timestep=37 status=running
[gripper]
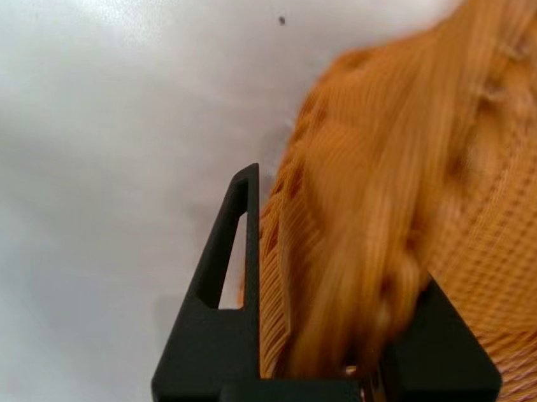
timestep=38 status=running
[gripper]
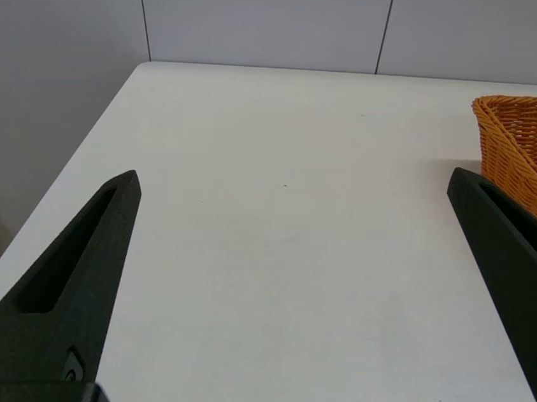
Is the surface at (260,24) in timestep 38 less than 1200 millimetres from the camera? yes
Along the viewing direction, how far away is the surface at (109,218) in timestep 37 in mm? approx. 134 millimetres
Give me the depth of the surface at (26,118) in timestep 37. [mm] approx. 114 millimetres
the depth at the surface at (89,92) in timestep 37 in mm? approx. 118 millimetres
